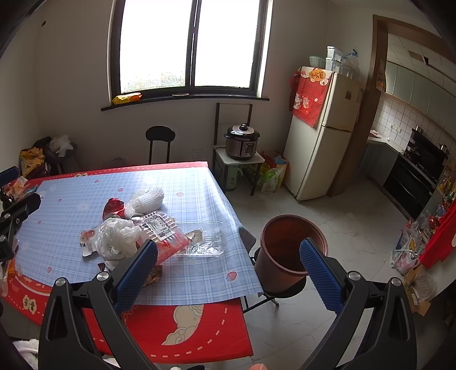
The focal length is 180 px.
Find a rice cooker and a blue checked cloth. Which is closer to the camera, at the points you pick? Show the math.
Rice cooker: pixel (241, 138), depth ≈ 136.8 cm
Blue checked cloth: pixel (89, 191), depth ≈ 61.4 cm
Comparison: 61.4 < 136.8
Closer to the camera: blue checked cloth
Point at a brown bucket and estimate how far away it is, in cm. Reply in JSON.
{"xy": [279, 269], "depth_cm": 48.0}
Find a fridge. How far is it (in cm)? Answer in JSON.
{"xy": [314, 152], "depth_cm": 144.9}
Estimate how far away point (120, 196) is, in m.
0.619
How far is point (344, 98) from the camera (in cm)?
110.8
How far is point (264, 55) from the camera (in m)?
1.332
